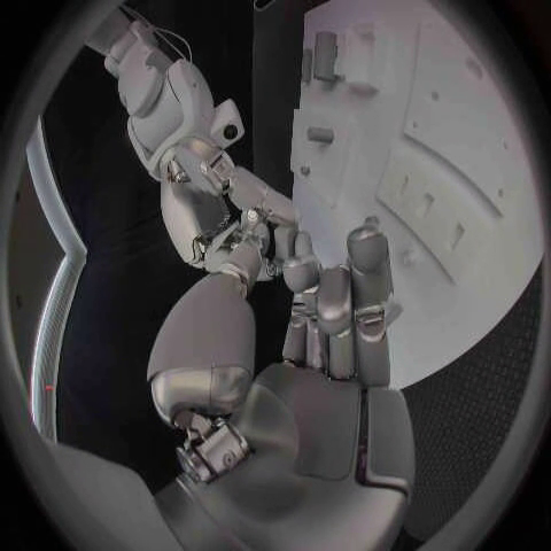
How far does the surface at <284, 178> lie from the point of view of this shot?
37.8 centimeters
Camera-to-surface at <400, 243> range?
13.9 centimeters
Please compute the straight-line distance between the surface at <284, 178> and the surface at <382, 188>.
28.9 centimeters
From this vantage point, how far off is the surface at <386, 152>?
12.2 centimeters
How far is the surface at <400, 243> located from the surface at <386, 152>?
8.1 centimeters
